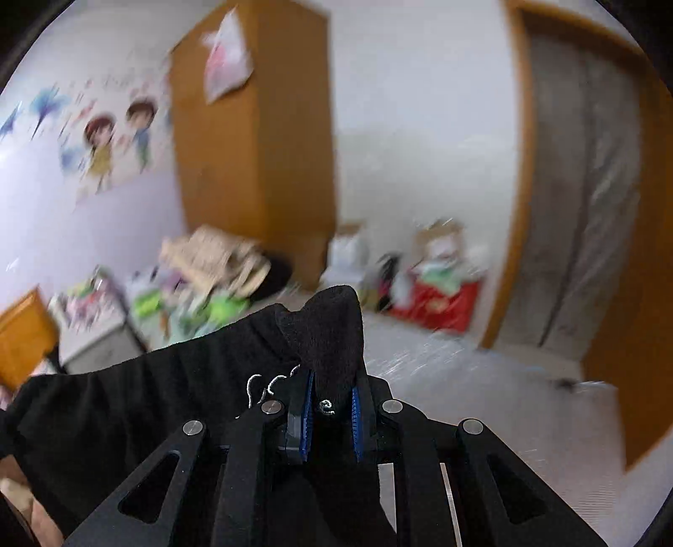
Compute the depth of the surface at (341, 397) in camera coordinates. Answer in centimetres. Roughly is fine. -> 9
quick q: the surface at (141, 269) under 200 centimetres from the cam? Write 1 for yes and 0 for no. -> 1
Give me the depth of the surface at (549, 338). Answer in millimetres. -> 1247
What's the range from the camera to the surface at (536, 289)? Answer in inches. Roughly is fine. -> 48
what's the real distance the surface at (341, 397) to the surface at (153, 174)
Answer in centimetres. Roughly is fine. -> 173
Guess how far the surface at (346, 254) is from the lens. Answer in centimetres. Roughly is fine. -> 141
